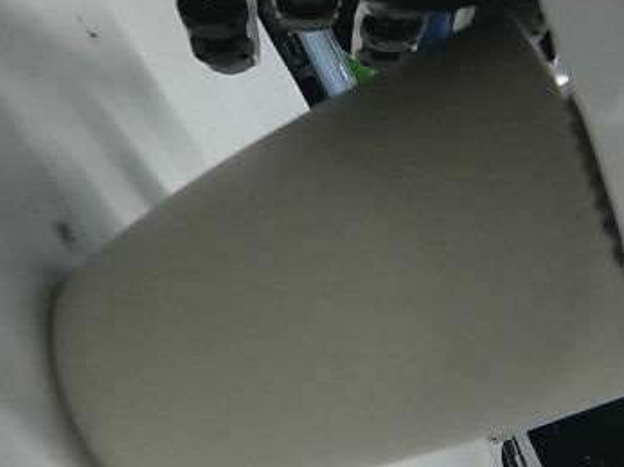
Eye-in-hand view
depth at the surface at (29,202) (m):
0.181
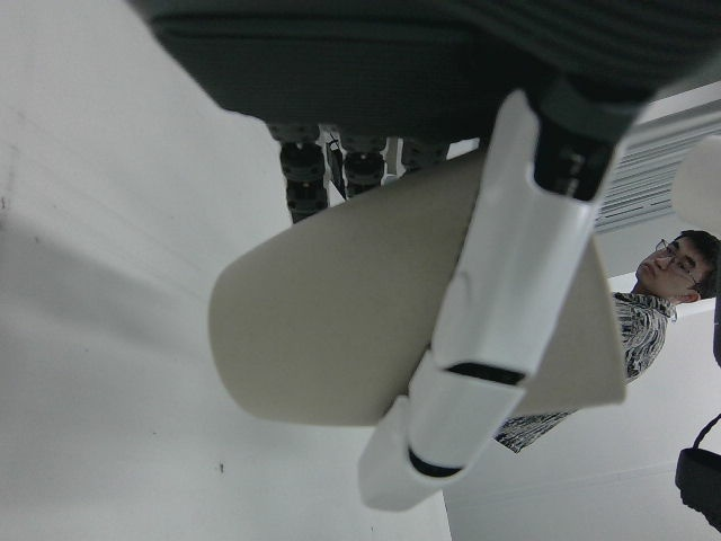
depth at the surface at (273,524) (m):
0.448
